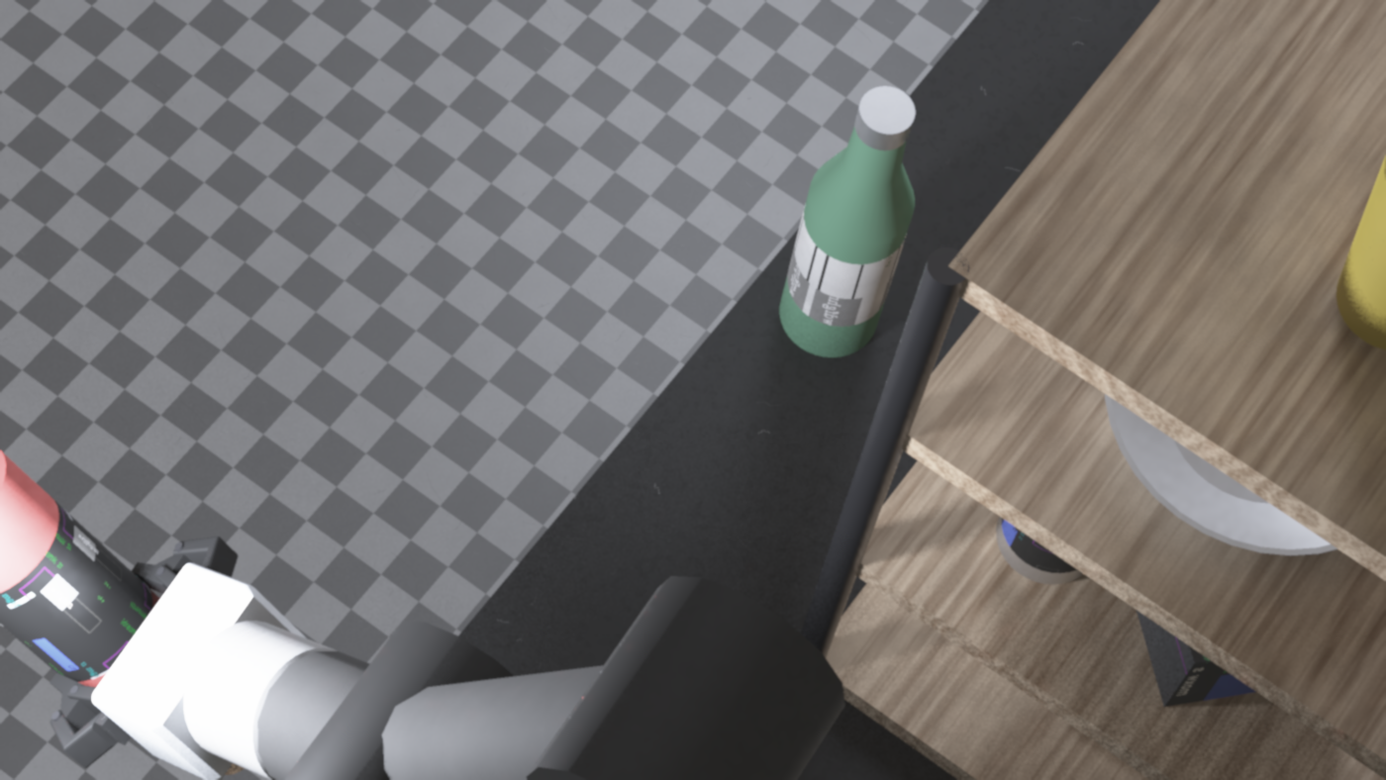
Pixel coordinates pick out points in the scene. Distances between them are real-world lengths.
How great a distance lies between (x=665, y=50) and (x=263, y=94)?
37.5 centimetres

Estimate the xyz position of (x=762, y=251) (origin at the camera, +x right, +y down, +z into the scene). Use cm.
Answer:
(6.3, -12.5, 260.8)

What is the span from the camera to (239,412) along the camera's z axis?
8.163ft

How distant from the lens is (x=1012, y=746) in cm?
160.9

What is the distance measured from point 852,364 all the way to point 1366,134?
515 millimetres

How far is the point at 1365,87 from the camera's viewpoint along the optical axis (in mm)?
1272

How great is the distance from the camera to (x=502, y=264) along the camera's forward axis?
2.577 meters

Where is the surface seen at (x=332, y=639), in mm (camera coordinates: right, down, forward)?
(-301, 209, 2403)

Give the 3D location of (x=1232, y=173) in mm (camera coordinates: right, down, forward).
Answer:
(233, -94, 1245)

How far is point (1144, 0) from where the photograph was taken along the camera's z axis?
1.865 meters

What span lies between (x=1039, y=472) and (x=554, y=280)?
1.271 metres

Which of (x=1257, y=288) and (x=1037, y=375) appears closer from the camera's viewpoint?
(x=1257, y=288)

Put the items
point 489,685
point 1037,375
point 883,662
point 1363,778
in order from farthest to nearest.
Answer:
point 883,662, point 1363,778, point 1037,375, point 489,685

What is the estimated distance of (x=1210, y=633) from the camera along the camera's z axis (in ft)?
4.314

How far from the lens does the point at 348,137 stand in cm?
262.1

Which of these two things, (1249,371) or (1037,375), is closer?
(1249,371)

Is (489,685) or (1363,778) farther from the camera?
(1363,778)

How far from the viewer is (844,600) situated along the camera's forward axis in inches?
59.96

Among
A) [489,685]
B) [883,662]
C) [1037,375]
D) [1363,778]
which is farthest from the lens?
[883,662]

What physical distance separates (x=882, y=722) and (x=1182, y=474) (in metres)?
0.338

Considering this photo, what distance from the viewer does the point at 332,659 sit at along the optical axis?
4.191ft

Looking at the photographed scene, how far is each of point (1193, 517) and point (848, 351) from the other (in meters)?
0.438

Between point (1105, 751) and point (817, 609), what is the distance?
0.201 meters
